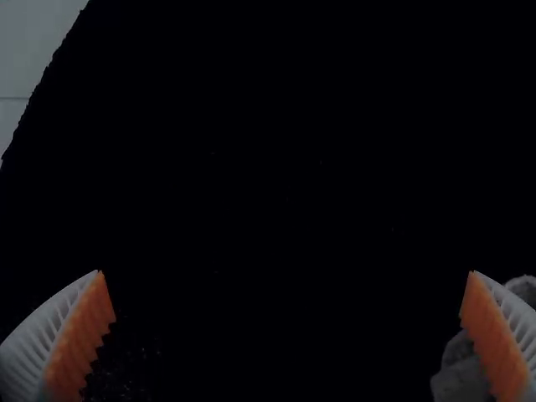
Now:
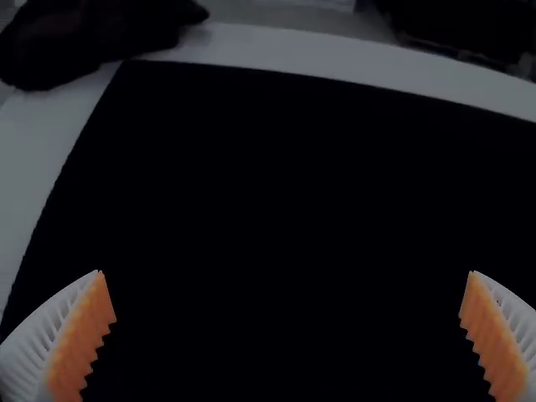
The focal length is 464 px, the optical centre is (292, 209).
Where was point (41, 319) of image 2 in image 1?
on the gripper
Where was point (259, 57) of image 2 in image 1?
out of view
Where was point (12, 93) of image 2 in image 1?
out of view
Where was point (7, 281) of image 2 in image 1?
[46, 53]
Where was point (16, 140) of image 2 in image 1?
out of view
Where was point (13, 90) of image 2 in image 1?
out of view
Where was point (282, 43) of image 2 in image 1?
out of view
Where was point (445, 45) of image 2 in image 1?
out of view
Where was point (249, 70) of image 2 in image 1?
out of view
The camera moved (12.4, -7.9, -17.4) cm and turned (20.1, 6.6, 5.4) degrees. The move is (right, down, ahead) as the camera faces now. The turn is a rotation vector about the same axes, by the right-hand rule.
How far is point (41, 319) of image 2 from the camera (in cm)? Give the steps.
Same point in image 1: it moves with the camera, so can't triangulate
Estimated depth ≈ 9.6 cm
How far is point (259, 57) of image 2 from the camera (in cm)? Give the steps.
Same point in image 1: out of view, so can't triangulate
Estimated depth ≈ 87.6 cm
